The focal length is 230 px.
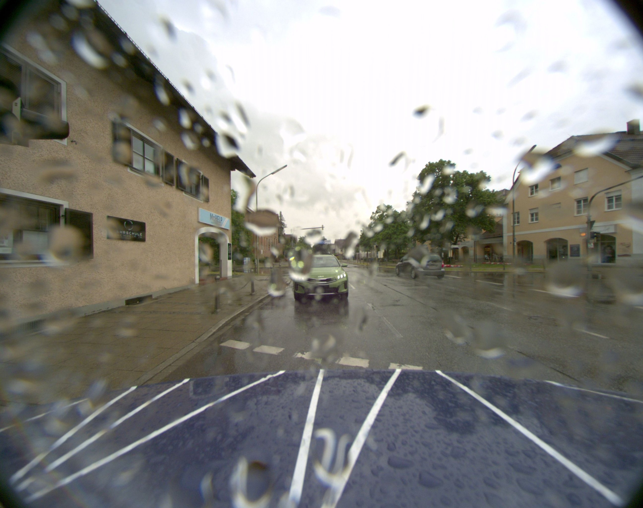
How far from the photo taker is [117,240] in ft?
20.7

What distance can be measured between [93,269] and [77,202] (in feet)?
5.38

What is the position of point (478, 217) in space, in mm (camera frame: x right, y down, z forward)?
(18123, -4595, 26313)

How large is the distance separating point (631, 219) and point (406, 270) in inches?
824

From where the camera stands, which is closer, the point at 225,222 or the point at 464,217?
the point at 225,222

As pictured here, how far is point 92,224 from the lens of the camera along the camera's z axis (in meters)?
5.63

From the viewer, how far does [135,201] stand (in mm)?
6860

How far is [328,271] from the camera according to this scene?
689cm

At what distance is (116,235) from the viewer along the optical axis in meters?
6.16

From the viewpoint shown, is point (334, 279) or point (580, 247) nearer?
point (334, 279)

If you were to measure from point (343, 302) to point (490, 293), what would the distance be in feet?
19.9

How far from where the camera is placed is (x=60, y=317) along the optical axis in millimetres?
4917

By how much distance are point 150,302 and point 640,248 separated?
3262 cm

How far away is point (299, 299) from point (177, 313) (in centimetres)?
331

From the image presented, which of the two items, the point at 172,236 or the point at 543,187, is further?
the point at 543,187

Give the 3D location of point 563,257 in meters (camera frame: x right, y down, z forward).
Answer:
(26.84, 0.15, 25.13)

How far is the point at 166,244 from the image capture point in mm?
8104

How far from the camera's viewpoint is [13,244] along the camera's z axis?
4316 mm

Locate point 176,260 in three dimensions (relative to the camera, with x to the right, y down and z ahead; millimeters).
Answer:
(-5604, 148, 8619)

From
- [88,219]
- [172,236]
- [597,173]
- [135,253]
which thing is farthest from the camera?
[597,173]

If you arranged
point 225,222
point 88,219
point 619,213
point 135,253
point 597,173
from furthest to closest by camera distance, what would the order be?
point 597,173, point 619,213, point 225,222, point 135,253, point 88,219

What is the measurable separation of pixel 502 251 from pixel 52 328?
4590 cm

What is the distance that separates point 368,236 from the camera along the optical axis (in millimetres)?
64297
